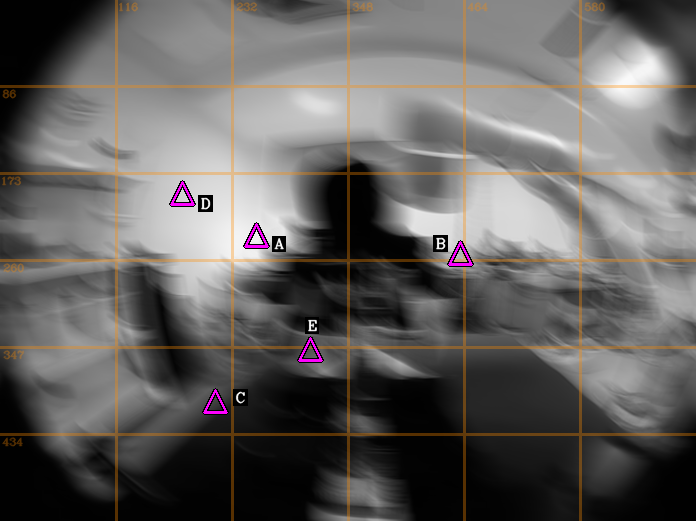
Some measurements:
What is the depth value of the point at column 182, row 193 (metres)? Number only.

1.62

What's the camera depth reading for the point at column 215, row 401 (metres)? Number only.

0.29

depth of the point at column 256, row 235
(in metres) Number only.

3.06

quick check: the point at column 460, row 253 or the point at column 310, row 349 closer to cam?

point at column 310, row 349

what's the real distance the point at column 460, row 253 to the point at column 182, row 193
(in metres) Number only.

3.26

